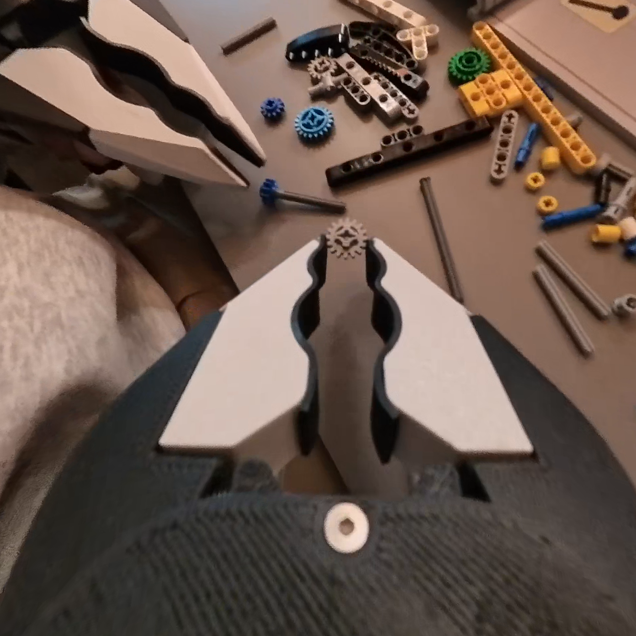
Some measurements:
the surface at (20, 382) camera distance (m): 0.125
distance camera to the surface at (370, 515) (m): 0.055
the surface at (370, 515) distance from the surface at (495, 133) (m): 0.187
